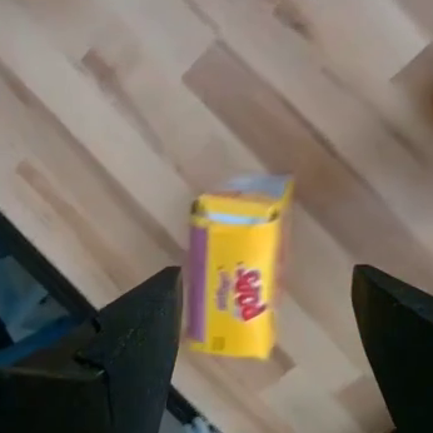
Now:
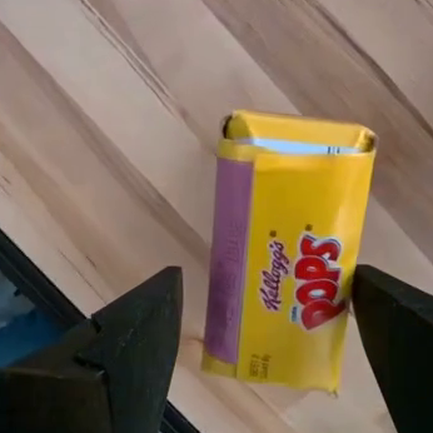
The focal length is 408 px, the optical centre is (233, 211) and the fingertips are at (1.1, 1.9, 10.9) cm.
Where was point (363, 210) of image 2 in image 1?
[273, 252]
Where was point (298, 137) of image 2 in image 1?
[234, 212]
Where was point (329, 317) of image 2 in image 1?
[257, 313]
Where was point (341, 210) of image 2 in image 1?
[259, 253]
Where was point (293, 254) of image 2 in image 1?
[232, 278]
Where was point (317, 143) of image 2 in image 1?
[245, 216]
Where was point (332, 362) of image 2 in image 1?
[262, 340]
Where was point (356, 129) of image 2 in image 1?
[267, 207]
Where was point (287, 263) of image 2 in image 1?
[229, 284]
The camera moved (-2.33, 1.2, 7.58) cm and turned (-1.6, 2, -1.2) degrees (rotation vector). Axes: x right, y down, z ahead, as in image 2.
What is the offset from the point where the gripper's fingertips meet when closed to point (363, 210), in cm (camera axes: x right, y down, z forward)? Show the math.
Same point in image 1: (273, 252)
Lens distortion: small
With the camera's turn undone = (273, 252) rotated by (1.6, -2, 1.2) degrees = (258, 241)
Parallax in x = 258 − 363 = -105 px
Pixels from centre = 258 − 233 = 25 px
Depth = (focal length × move right − pixels from centre × move ahead) / parallax = (408 × (-2.33) − 25 × 7.58) / (-105) = (-950.64 − 189.5) / (-105) = -1140.14 / (-105) = 10.9 cm
Right of the camera = (x − centre x) × depth / focal length = (363 − 233) × 10.9 / 408 = 3.5 cm
Down from the camera = (y − centre y) × depth / focal length = (210 − 211) × 10.9 / 408 = 0.0 cm
From the fingertips = (right, down, depth) − fingertips = (3.5, 0.0, 10.9) − (1.1, 1.9, 10.9) = (2.4, -1.9, 0.0) cm
Between the fingers? maybe
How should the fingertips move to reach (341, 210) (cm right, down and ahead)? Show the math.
Same point in image 1: (259, 253)
Lens distortion: small
With the camera's turn undone = (259, 253) rotated by (1.6, -2, 1.2) degrees = (244, 242)
Parallax in x = 244 − 341 = -97 px
Pixels from centre = 244 − 233 = 11 px
Depth = (focal length × move right − pixels from centre × move ahead) / parallax = (408 × (-2.33) − 11 × 7.58) / (-97) = (-950.64 − 83.38) / (-97) = -1034.02 / (-97) = 10.7 cm
Right of the camera = (x − centre x) × depth / focal length = (341 − 233) × 10.7 / 408 = 2.8 cm
Down from the camera = (y − centre y) × depth / focal length = (210 − 211) × 10.7 / 408 = 0.0 cm
From the fingertips = (right, down, depth) − fingertips = (2.8, 0.0, 10.7) − (1.1, 1.9, 10.9) = (1.7, -1.9, -0.2) cm
Between the fingers? no
